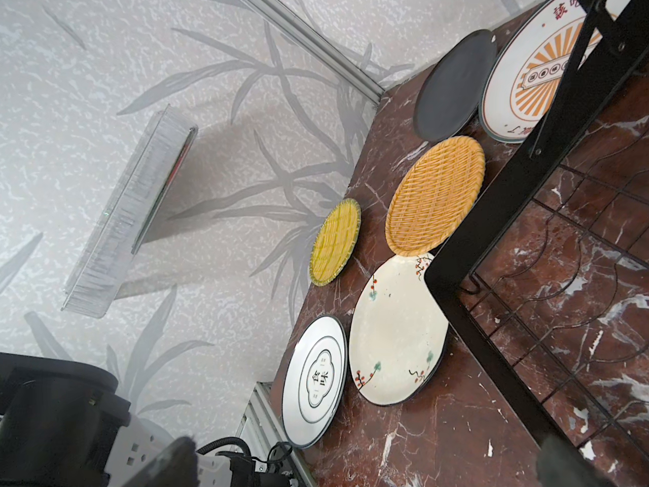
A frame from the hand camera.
Prompt: What's the depth of the cream floral plate at 398,332 in this frame? Roughly is fine.
Response: 464 mm

Prompt: Compute the distance from the fingertips to the orange woven plate at 435,196. Roughly is fine.
Response: 438 mm

Prompt: Say whether the cream floral plate at 398,332 is left of the gripper.
Response: no

